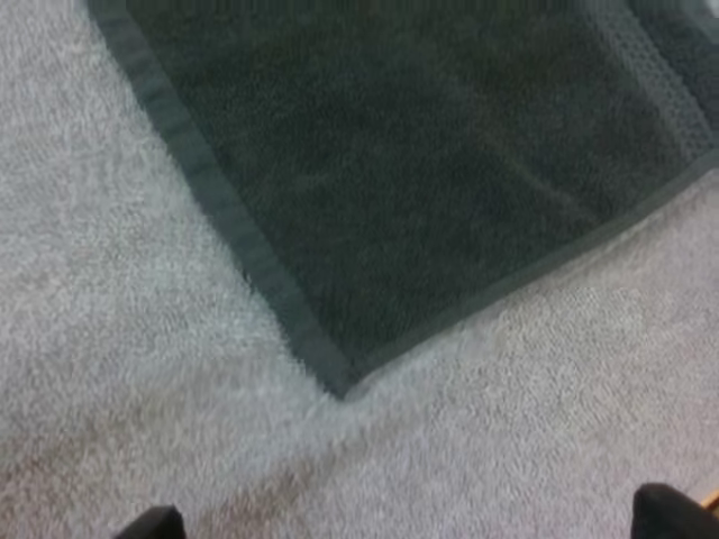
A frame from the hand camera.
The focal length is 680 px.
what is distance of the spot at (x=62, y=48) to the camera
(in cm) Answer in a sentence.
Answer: Seen from the camera, the spot at (x=62, y=48) lies at a depth of 24.5 centimetres.
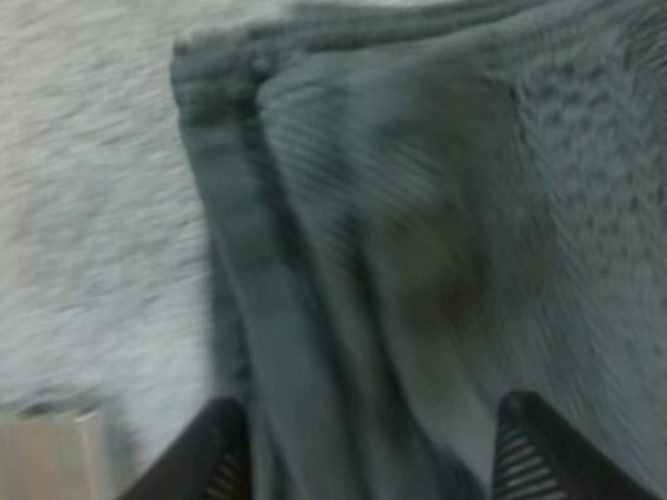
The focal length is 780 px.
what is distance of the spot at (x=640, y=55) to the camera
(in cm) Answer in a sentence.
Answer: Seen from the camera, the spot at (x=640, y=55) lies at a depth of 13.8 centimetres.
